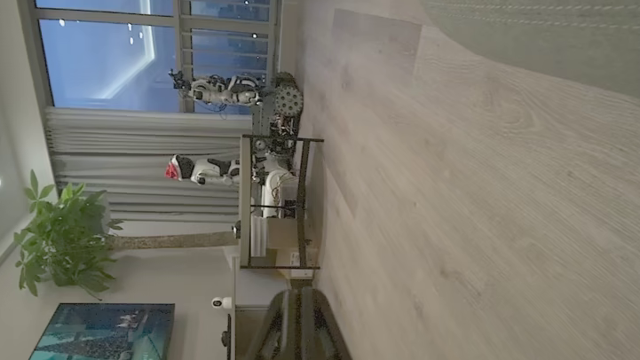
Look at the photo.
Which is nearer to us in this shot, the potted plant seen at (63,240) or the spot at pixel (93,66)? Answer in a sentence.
The potted plant seen at (63,240) is the nearer one.

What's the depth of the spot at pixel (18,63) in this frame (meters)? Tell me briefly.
Approximately 3.45m.

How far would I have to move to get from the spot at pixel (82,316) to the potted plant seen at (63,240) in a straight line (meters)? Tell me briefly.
approx 0.62m

